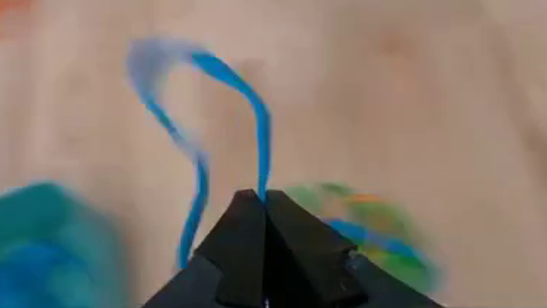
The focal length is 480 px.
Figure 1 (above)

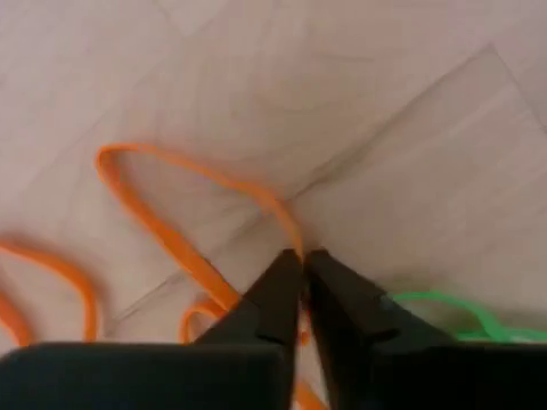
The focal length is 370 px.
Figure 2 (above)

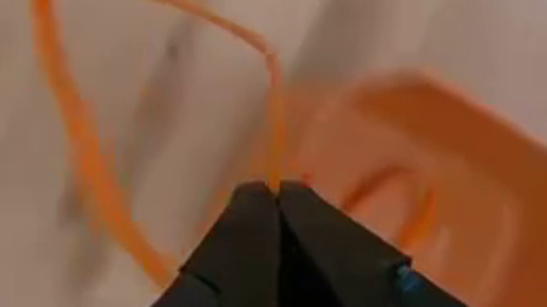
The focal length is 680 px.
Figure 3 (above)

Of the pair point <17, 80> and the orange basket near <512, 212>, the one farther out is the orange basket near <512, 212>.
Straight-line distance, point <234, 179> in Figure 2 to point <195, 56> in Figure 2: 3.1cm.
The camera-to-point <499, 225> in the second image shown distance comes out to 9.4cm.
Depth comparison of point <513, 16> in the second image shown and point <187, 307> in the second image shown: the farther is point <187, 307> in the second image shown.
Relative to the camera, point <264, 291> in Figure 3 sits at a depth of 7.0cm.
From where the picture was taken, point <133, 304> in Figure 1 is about 29.1cm away.
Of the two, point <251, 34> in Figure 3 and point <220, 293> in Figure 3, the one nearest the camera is point <220, 293> in Figure 3.
